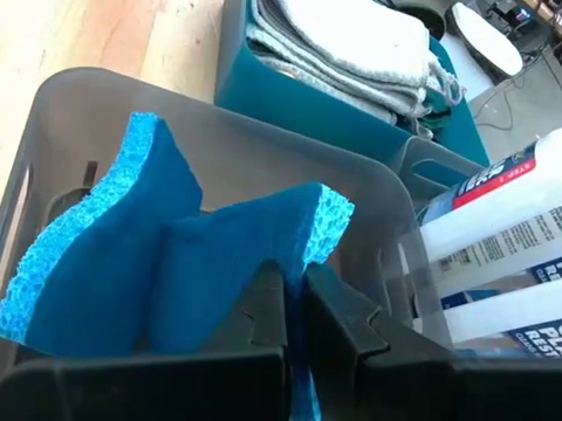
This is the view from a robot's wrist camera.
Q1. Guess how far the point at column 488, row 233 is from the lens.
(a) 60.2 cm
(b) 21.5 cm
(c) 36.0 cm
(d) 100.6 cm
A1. (b) 21.5 cm

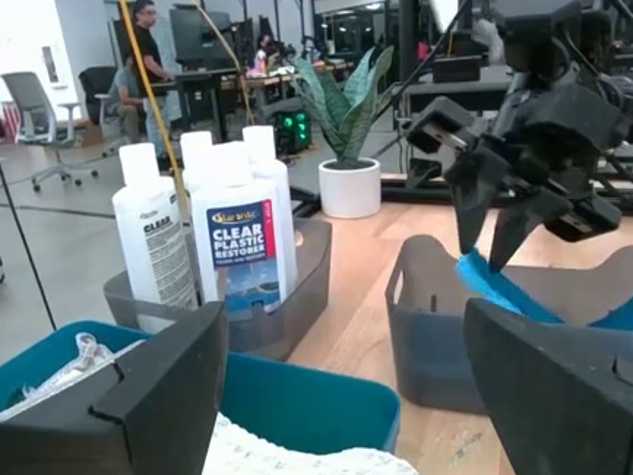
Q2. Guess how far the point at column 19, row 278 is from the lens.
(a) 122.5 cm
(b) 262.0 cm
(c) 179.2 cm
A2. (b) 262.0 cm

